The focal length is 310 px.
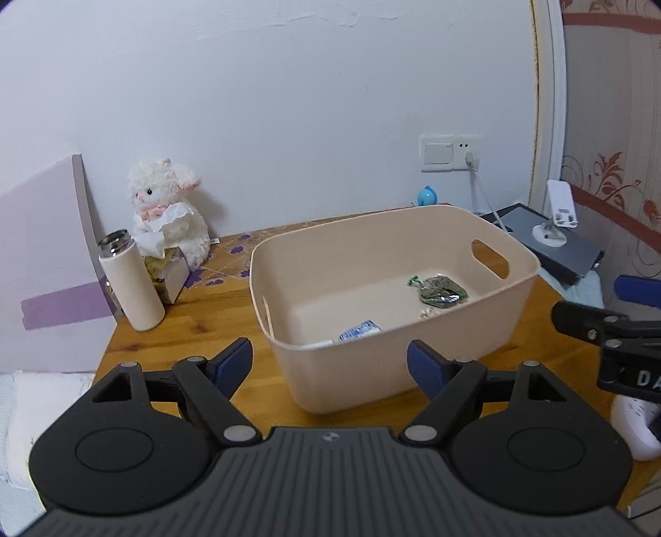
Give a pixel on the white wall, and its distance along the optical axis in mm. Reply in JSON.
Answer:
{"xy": [288, 103], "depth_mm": 553}

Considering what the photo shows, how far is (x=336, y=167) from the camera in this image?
646 millimetres

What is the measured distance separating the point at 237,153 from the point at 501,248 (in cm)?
51.9

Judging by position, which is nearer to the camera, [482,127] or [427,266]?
[427,266]

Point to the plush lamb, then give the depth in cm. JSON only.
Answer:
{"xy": [165, 215], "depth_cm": 49.3}

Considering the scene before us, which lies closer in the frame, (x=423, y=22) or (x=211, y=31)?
(x=211, y=31)

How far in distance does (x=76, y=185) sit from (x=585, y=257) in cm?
115.5

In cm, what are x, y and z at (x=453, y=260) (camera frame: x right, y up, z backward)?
(18.2, 1.4, -43.7)

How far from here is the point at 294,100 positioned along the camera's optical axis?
1.812 feet

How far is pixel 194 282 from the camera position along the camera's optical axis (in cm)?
52.3

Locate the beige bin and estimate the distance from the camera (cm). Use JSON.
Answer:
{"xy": [396, 298], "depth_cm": 43.1}

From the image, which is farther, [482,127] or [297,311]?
[482,127]

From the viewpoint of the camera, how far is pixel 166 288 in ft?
1.481

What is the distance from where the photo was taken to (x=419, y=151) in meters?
0.661

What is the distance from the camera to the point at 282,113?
1.843 feet

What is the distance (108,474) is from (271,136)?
63.4cm

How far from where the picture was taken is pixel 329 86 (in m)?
0.549

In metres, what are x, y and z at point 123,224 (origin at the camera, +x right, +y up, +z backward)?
(-0.487, 0.106, -0.599)

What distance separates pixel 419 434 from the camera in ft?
0.195

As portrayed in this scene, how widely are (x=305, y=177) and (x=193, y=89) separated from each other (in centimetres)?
31.1
